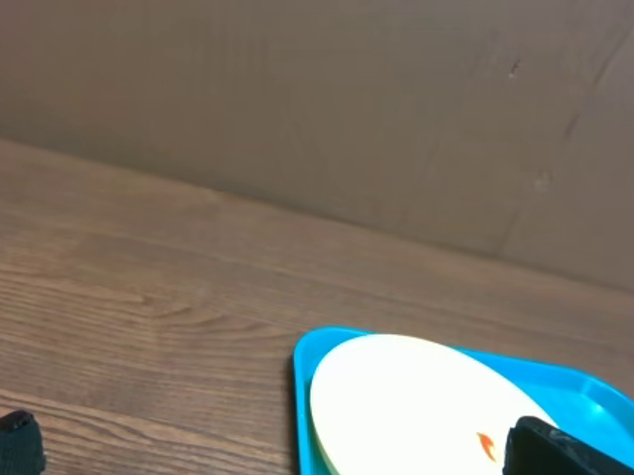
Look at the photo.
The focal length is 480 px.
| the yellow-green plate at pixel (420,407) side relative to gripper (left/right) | Right. |
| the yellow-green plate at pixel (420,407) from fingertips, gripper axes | Right: 10.7 cm, down: 17.2 cm, forward: 19.7 cm. |
